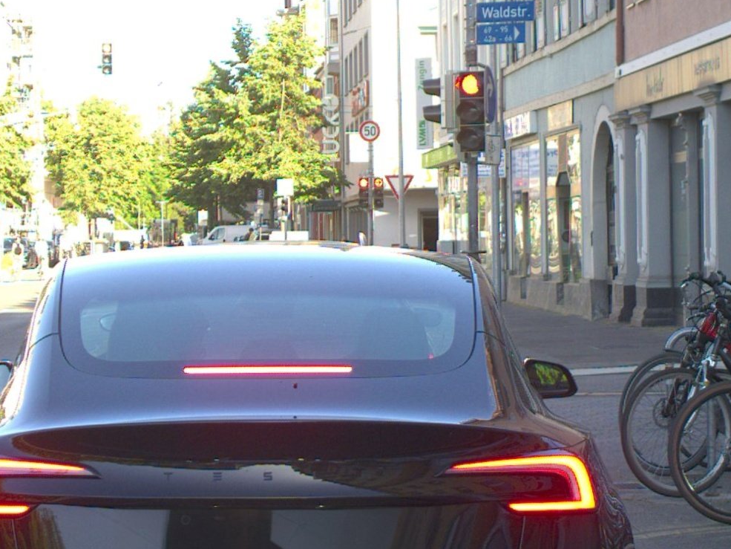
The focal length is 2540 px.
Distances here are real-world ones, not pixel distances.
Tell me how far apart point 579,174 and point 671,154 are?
16925 millimetres

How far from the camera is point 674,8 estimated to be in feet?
122

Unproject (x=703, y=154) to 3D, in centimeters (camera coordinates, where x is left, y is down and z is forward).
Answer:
(-487, -172, 3680)

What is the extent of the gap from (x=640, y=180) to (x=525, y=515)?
111 feet

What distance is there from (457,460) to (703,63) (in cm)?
2922

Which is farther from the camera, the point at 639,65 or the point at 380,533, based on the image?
the point at 639,65

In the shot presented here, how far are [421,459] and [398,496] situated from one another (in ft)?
0.46

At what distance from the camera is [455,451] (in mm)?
5749

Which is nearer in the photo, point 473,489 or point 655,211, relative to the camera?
point 473,489

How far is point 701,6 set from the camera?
115ft

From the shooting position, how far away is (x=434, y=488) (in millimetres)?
5731

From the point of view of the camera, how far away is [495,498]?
5818 millimetres

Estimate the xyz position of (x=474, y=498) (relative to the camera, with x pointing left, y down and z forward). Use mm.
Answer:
(-245, 500, 5743)

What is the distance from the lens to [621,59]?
42.4 meters

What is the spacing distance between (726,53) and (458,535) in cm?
2791

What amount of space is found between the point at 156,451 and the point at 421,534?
25.3 inches

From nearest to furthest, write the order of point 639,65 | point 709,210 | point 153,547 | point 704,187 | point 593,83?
point 153,547 → point 709,210 → point 704,187 → point 639,65 → point 593,83

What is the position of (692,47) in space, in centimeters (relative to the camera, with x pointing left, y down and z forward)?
(-450, -309, 3520)

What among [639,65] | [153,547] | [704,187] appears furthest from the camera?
[639,65]

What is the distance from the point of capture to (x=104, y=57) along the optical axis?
2535 inches

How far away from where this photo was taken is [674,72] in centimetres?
3678

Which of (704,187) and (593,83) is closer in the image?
(704,187)

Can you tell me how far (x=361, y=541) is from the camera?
5744 millimetres
